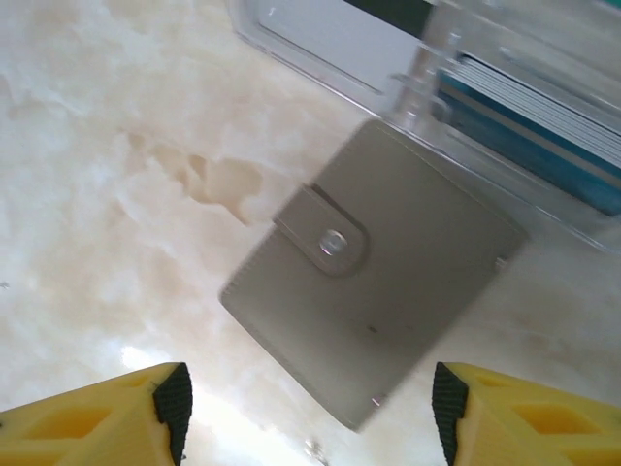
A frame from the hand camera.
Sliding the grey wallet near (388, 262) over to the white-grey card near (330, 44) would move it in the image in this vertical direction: up.
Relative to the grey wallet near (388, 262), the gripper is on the left.
